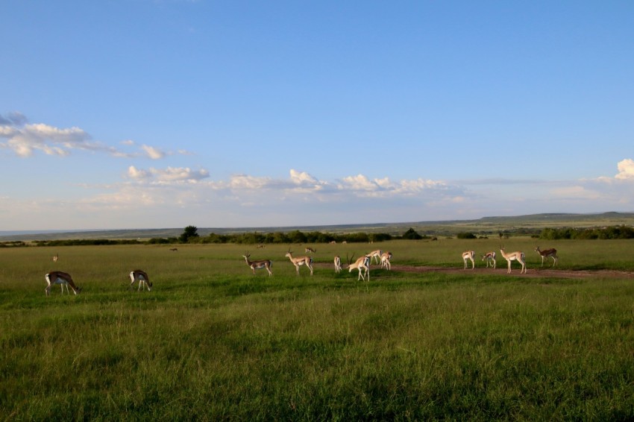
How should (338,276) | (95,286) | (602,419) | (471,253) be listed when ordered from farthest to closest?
1. (471,253)
2. (338,276)
3. (95,286)
4. (602,419)

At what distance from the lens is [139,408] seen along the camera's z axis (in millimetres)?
5051

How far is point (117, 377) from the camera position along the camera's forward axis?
612 cm

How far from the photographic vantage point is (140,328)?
357 inches

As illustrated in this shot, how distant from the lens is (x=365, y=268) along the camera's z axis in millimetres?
22453

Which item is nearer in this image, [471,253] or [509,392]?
[509,392]

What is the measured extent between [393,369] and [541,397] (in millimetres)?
1811

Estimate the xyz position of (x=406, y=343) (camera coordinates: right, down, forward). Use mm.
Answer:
(1505, 2216, 7512)

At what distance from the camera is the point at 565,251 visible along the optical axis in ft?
118

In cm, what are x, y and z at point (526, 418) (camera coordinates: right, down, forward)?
(220, 218, 470)

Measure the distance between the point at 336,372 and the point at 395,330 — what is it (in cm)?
284

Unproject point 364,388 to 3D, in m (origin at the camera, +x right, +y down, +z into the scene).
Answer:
(0.57, 2.15, 5.43)

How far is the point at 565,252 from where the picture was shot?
35156 mm

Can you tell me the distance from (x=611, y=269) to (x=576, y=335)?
19971mm

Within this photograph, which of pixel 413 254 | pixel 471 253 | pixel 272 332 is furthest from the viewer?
pixel 413 254

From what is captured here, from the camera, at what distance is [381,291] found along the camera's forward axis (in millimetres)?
15758

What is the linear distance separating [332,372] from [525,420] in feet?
7.84

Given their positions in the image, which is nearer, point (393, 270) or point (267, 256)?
point (393, 270)

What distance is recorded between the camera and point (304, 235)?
69250mm

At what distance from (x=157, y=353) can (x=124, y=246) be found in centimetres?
6589

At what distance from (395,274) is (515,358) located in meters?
16.9

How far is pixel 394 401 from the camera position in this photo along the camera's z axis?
5082 millimetres
